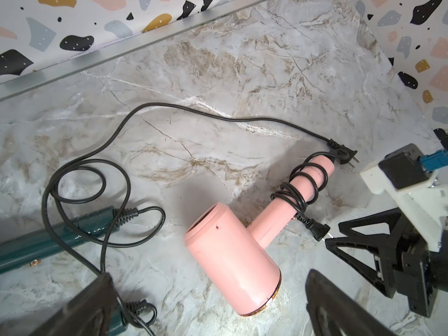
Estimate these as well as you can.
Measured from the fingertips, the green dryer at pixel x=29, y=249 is 236 mm away.
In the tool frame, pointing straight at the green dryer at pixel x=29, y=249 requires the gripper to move down.
